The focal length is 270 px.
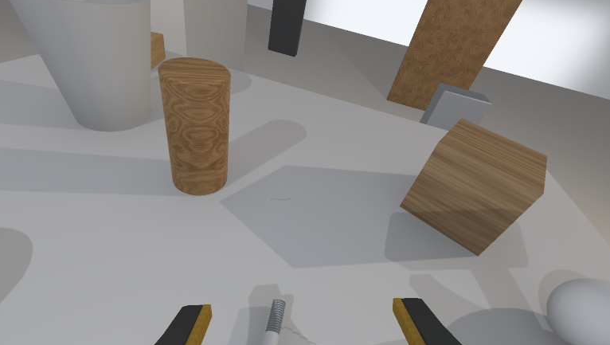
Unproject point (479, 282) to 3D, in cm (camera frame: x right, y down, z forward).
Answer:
(9.9, 6.3, 15.9)

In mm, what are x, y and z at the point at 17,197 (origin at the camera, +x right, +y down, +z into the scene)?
(-149, 13, 137)

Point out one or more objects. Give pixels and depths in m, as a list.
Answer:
- cylinder (197, 122): 0.133 m
- cup (92, 48): 0.154 m
- block (475, 186): 0.159 m
- bolt (271, 335): 0.107 m

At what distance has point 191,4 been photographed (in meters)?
1.153

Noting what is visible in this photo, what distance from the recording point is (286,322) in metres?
0.119

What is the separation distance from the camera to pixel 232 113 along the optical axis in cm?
24.9

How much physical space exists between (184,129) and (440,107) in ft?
4.534

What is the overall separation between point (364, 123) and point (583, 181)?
2.224 m

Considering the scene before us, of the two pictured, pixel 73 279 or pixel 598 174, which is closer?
pixel 73 279

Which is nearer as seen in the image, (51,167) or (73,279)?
(73,279)

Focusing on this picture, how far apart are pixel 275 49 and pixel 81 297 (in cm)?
272.5

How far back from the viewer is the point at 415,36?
187.8 centimetres

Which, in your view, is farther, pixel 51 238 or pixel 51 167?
pixel 51 167

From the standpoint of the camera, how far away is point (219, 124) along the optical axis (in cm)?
14.1

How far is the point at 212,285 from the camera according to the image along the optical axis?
4.90 inches

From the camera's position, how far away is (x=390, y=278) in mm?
148

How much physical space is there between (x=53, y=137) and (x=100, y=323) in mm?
141

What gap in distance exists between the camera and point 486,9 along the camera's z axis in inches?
67.70
